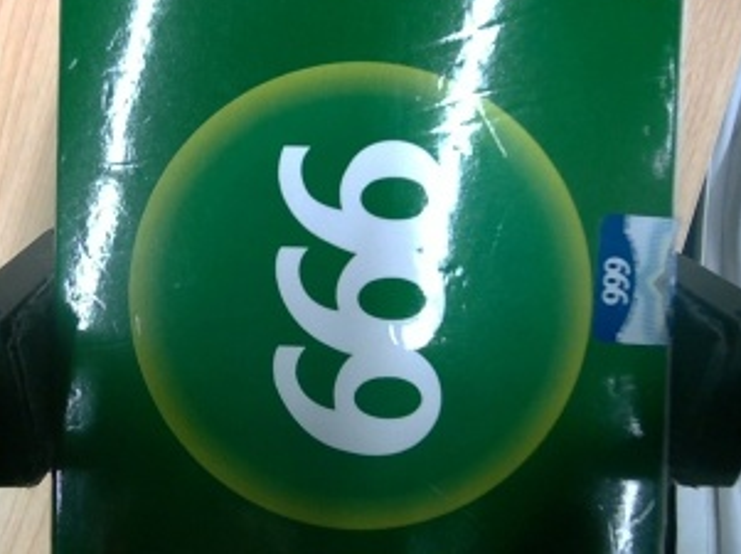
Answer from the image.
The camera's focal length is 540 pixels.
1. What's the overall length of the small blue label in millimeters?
15 mm
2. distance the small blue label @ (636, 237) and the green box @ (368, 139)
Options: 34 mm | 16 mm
34 mm
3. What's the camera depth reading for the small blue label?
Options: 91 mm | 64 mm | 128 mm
64 mm
